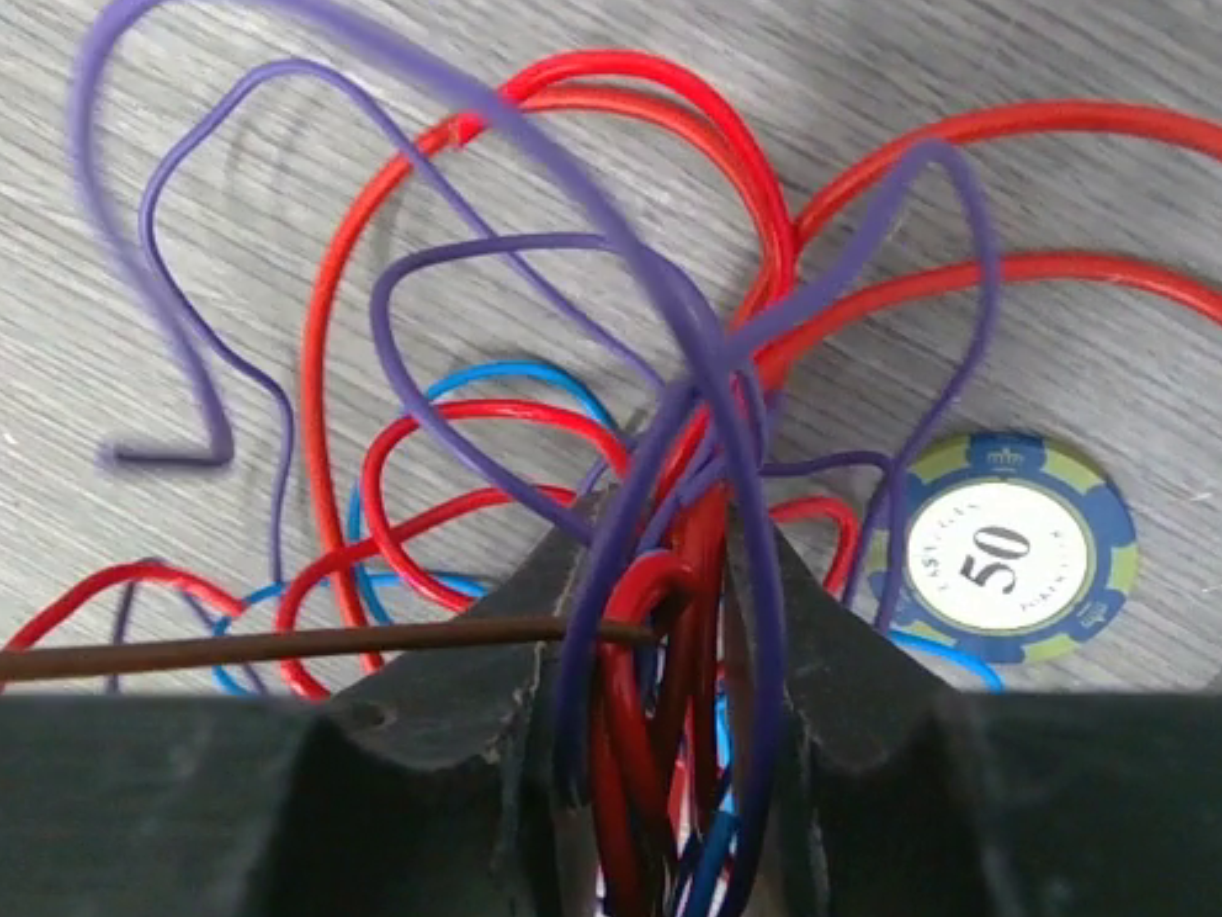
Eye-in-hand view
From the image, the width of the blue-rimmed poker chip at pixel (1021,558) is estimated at 3.5 centimeters.
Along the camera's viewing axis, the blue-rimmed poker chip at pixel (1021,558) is 16.1 centimeters out.
